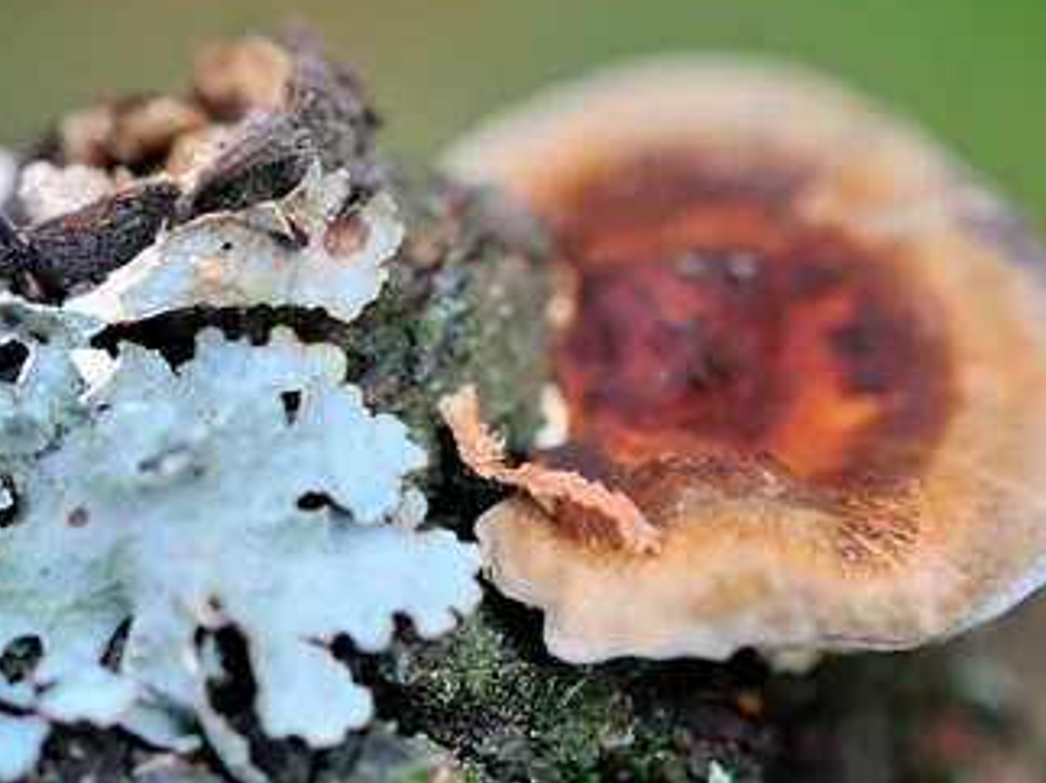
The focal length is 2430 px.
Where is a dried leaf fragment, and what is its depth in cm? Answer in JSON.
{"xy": [545, 480], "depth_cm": 9.1}
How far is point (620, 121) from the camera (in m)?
0.12
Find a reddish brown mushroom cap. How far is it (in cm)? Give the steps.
Location: (791, 373)
Opposite edges: (552, 95), (999, 613)
Size in pixels = √((999 − 552)² + (613 − 95)²) = 684 px
Physical size ≈ 2.9 cm
Depth = focal length × physical size / size in pixels = 2430 × 2.9 / 684 = 10.3 cm
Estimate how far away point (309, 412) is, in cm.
8.7
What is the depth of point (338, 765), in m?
0.09
